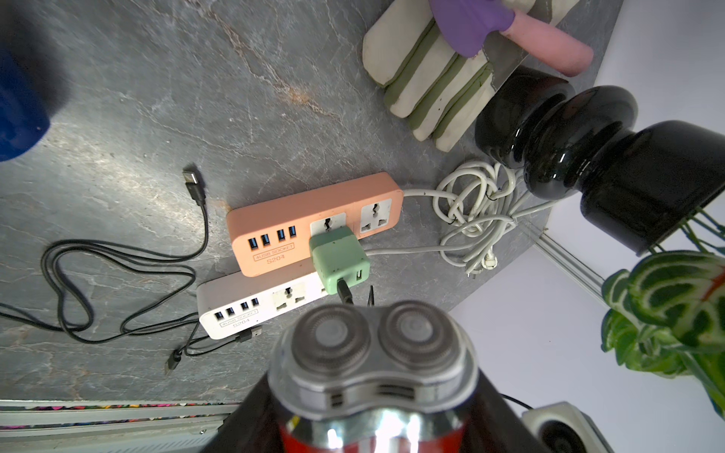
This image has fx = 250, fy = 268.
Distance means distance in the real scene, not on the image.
the spot at pixel (656, 157)–the spot at pixel (660, 237) distance = 2.1 inches
the spot at pixel (660, 237) range from camera = 7.0 inches
dist the spot at pixel (113, 146) to the spot at pixel (190, 62) = 2.6 inches
